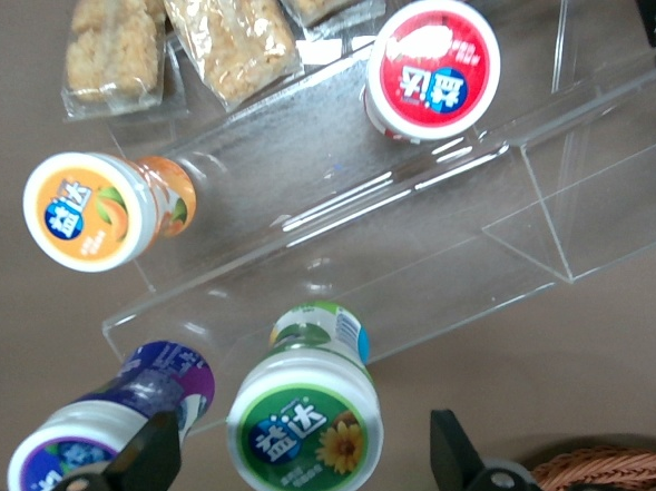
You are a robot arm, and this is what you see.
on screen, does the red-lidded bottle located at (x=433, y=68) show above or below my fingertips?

above

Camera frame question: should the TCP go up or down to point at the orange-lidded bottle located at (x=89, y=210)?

up

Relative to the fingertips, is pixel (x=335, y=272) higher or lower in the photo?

higher

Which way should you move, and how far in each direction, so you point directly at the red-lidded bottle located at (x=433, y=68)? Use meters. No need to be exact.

0.05 to the right, 0.13 up

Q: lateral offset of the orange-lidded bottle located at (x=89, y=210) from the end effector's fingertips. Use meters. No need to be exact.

0.10 to the left

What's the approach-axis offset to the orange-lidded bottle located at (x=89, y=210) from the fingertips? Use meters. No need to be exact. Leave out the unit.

0.05

